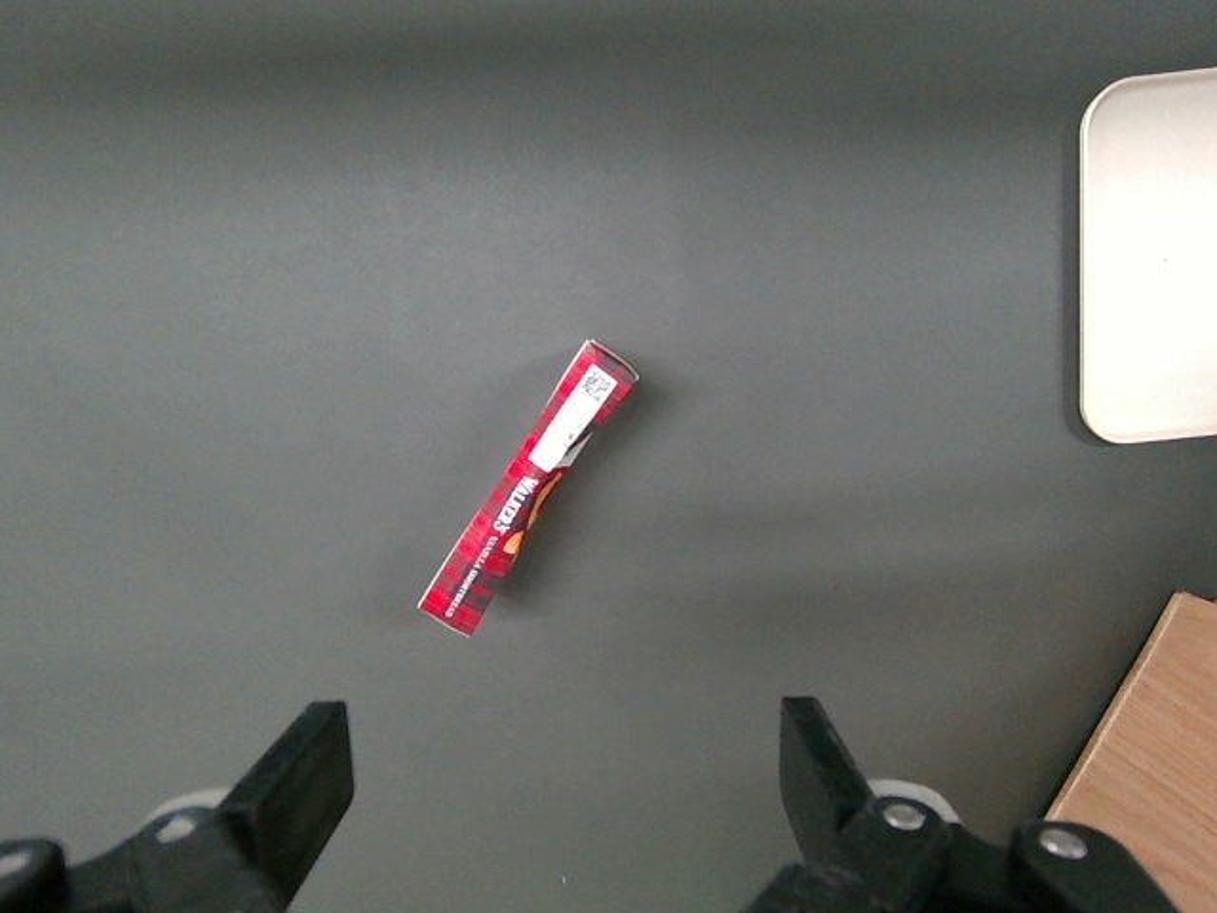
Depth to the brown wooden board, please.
0.549 m
